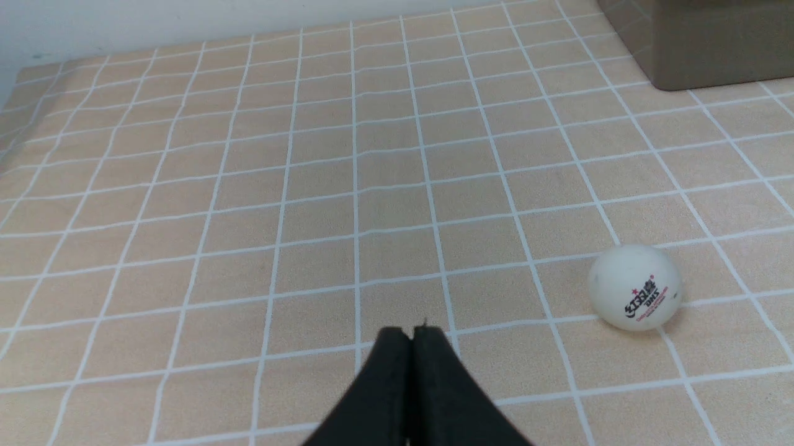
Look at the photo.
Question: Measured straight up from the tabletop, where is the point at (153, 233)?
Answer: It's 0 millimeters up.

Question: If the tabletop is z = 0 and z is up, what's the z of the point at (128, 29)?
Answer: Its height is 16 millimeters.

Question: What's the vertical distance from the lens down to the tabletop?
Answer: It's 232 millimeters up.

